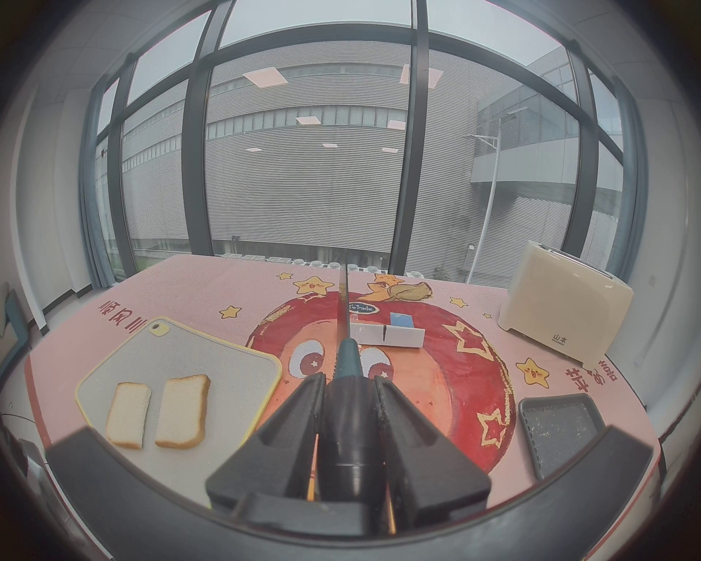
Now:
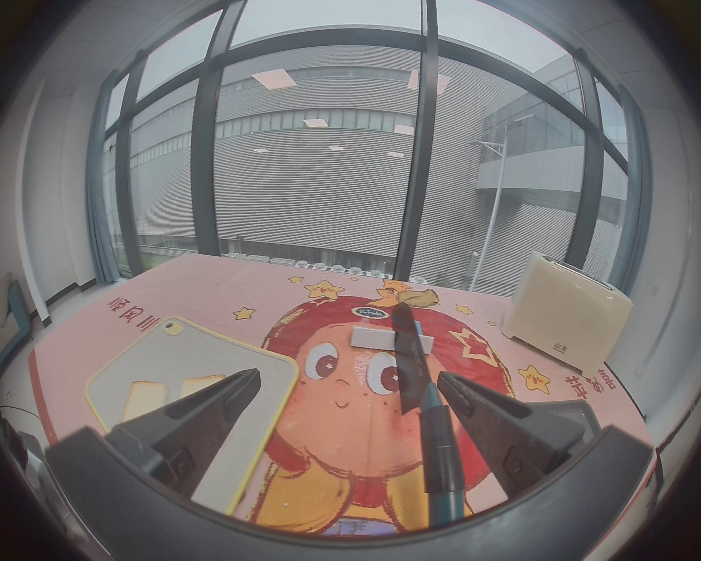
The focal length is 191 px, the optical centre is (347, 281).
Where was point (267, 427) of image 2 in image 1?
[247, 428]
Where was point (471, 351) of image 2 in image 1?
[466, 344]
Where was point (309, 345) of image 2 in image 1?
[294, 342]
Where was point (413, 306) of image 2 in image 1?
[405, 300]
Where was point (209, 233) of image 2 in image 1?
[202, 234]
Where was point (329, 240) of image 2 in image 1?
[325, 238]
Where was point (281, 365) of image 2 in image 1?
[264, 364]
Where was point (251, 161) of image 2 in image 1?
[243, 160]
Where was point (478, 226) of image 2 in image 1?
[474, 220]
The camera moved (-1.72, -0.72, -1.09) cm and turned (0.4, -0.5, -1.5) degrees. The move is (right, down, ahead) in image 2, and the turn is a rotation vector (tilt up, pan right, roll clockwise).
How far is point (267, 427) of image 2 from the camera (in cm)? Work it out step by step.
Match in image 1: (247, 428)
Lens distortion: too large to triangulate
Depth by eye ≈ 14.2 cm
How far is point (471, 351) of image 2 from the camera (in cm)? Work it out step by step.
Match in image 1: (466, 344)
Lens distortion: too large to triangulate
Depth by eye ≈ 25.8 cm
